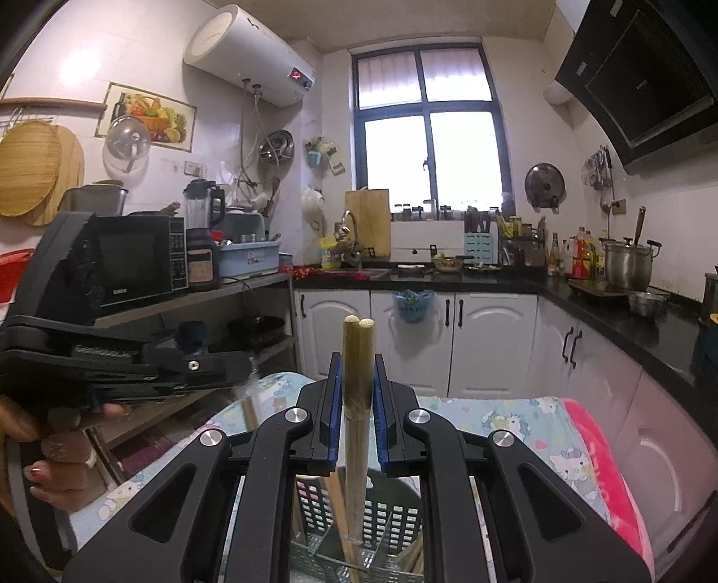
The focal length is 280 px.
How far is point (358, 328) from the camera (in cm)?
9.6
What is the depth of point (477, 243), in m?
1.625
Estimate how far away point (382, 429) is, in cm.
7.6
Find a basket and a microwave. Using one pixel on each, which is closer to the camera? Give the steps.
Basket: at (412, 306), depth: about 116.7 cm
Microwave: at (140, 254), depth: about 65.0 cm
Compare the depths: 65.0 < 116.7
Closer: microwave
